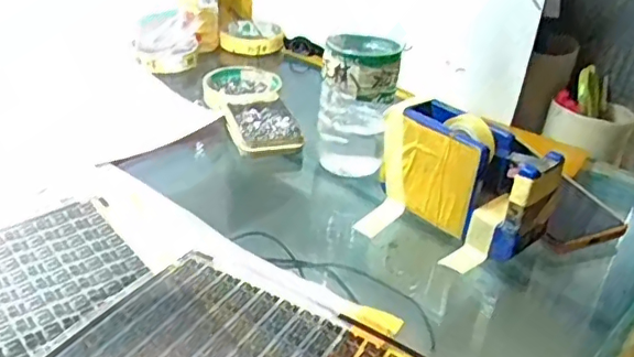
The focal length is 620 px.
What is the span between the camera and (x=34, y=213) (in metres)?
0.463

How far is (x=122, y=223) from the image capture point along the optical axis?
0.459 meters

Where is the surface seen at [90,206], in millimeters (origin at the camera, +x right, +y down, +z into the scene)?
(-172, 21, 471)

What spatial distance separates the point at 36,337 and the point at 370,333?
196mm

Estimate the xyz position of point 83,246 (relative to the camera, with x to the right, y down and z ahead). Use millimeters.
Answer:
(-164, 47, 433)

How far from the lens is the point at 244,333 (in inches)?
14.43

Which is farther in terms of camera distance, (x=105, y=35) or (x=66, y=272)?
(x=105, y=35)

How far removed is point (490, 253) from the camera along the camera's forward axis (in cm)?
46.6

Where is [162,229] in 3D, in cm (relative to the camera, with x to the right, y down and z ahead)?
(-11.5, 3.8, 45.9)

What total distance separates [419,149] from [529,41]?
22.5 cm

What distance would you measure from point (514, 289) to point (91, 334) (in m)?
0.509

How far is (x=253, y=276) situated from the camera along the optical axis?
416mm

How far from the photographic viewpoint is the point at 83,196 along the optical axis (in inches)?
18.99

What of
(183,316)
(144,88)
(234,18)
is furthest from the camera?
(234,18)

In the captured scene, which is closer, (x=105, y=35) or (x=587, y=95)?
(x=587, y=95)

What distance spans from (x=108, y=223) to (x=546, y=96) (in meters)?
0.472

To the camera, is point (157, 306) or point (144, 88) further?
point (144, 88)

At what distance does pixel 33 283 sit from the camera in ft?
1.303

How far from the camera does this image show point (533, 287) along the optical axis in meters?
0.704

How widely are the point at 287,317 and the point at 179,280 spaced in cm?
7.7

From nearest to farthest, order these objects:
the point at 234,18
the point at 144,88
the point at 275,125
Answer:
1. the point at 275,125
2. the point at 144,88
3. the point at 234,18

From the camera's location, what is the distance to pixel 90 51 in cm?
73.9

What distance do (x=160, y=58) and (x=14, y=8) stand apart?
185 millimetres
